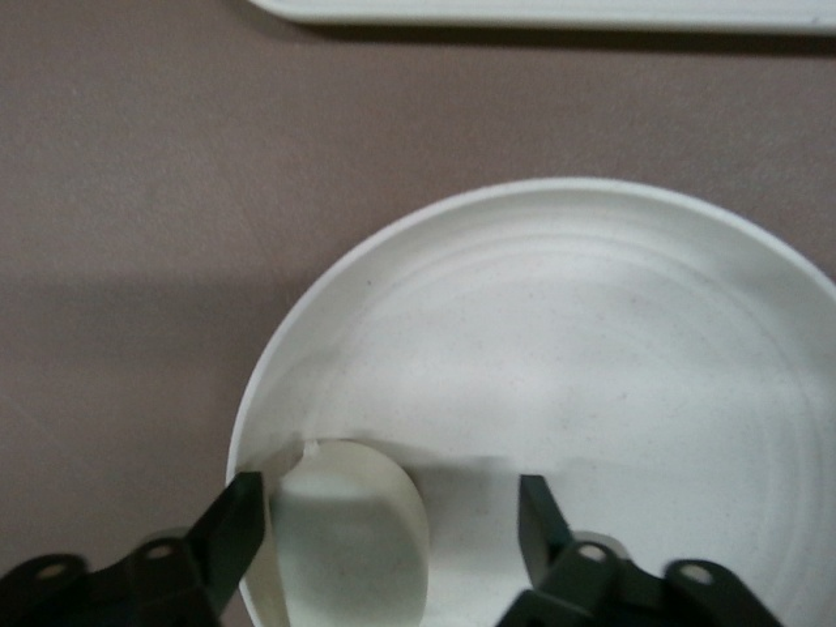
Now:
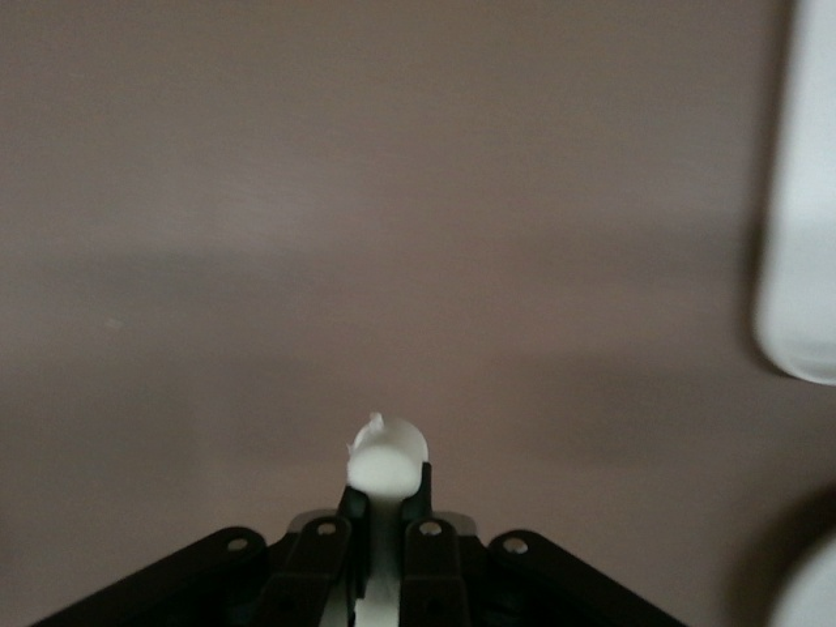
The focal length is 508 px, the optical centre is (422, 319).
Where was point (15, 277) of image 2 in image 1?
out of view
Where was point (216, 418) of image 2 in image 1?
out of view
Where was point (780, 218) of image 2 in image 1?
out of view
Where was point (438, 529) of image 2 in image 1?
on the gripper
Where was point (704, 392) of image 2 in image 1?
[157, 71]
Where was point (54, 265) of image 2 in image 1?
out of view
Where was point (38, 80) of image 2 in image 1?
out of view
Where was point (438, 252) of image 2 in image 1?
out of view
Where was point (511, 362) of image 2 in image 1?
out of view
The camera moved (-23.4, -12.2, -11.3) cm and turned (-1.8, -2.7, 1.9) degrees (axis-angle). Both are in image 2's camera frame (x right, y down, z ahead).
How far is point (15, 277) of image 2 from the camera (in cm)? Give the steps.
Match in image 1: out of view, so can't triangulate
Depth by eye ≈ 31.7 cm
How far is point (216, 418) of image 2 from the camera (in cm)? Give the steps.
Match in image 1: out of view, so can't triangulate
Depth by eye ≈ 31.6 cm
